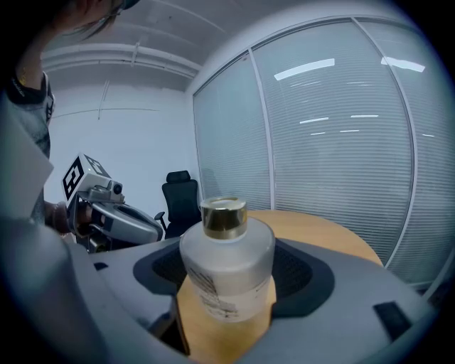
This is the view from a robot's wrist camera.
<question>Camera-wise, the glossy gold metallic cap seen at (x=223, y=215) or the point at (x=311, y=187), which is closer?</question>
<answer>The glossy gold metallic cap seen at (x=223, y=215)</answer>
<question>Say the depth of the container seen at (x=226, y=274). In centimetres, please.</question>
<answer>4.8 centimetres</answer>
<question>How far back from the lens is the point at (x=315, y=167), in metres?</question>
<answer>0.620 metres</answer>
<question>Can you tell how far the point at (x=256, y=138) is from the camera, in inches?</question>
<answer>34.9 inches</answer>
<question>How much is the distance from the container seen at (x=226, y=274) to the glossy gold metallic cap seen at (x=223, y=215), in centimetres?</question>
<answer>3.3 centimetres</answer>
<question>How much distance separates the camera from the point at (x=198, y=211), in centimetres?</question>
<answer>150.0 centimetres</answer>
